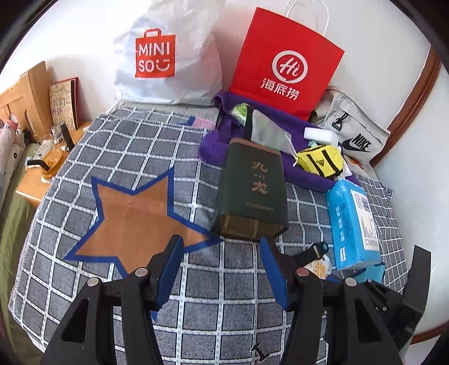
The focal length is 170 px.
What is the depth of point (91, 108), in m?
0.465
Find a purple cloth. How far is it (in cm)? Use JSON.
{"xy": [213, 146], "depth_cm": 25.3}
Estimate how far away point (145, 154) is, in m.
0.254
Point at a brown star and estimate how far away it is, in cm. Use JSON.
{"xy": [134, 216], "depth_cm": 19.6}
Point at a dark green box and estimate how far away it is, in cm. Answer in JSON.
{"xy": [252, 194], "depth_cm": 18.2}
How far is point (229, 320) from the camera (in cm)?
15.7
